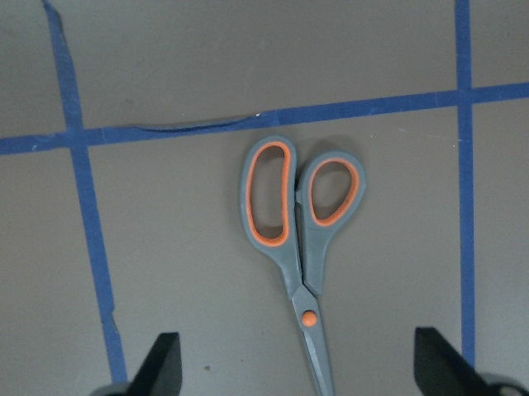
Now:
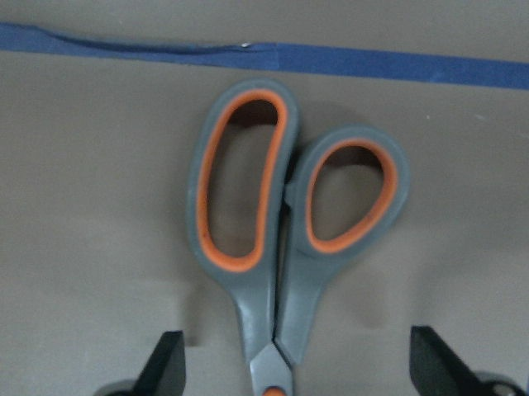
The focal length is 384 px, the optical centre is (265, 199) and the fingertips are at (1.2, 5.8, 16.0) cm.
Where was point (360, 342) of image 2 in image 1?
[354, 276]
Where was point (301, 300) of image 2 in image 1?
[315, 256]
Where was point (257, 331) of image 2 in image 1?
[292, 279]
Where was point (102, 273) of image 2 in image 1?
[194, 261]
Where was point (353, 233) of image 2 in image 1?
[339, 211]
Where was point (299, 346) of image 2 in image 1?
[318, 283]
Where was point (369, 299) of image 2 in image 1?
[355, 249]
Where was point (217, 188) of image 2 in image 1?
[255, 200]
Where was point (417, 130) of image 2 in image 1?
[366, 145]
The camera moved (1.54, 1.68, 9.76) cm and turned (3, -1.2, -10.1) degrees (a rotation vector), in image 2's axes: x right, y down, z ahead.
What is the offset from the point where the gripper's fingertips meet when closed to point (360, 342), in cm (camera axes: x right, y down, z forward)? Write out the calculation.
In image 1: (354, 276)
Lens distortion: small
Corrected for the turn = (354, 276) rotated by (-3, 1.2, 10.1) degrees = (347, 313)
Shift in y = 313 − 342 = -29 px
Pixels from centre = 313 − 199 = 114 px
Depth = (focal length × move down − pixels from centre × move ahead) / shift = (384 × 1.68 − 114 × 9.76) / (-29) = (645.12 − 1112.64) / (-29) = -467.52 / (-29) = 16.1 cm
Right of the camera = (x − centre x) × depth / focal length = (360 − 265) × 16.1 / 384 = 4.0 cm
Down from the camera = (y − centre y) × depth / focal length = (342 − 199) × 16.1 / 384 = 6.0 cm
From the fingertips = (right, down, depth) − fingertips = (4.0, 6.0, 16.1) − (1.2, 5.8, 16.0) = (2.8, 0.2, 0.1) cm
Is that point where the fingertips would close? maybe
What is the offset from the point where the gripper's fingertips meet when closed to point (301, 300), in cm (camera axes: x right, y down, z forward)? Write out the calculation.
In image 1: (315, 256)
Lens distortion: small
Corrected for the turn = (315, 256) rotated by (-3, 1.2, 10.1) degrees = (311, 286)
Shift in y = 286 − 300 = -14 px
Pixels from centre = 286 − 199 = 87 px
Depth = (focal length × move down − pixels from centre × move ahead) / shift = (384 × 1.68 − 87 × 9.76) / (-14) = (645.12 − 849.12) / (-14) = -204 / (-14) = 14.6 cm
Right of the camera = (x − centre x) × depth / focal length = (301 − 265) × 14.6 / 384 = 1.4 cm
Down from the camera = (y − centre y) × depth / focal length = (300 − 199) × 14.6 / 384 = 3.8 cm
From the fingertips = (right, down, depth) − fingertips = (1.4, 3.8, 14.6) − (1.2, 5.8, 16.0) = (0.2, -2.0, -1.4) cm
Is that point where the fingertips would close? no
